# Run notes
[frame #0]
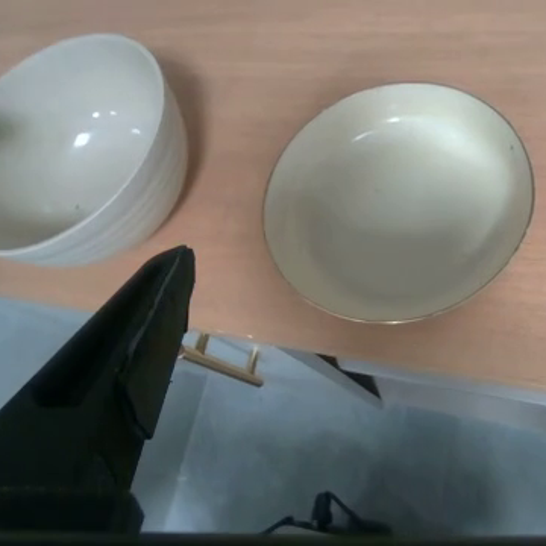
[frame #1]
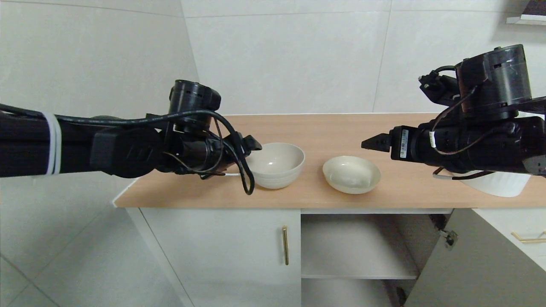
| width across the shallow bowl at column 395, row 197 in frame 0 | 161 millimeters |
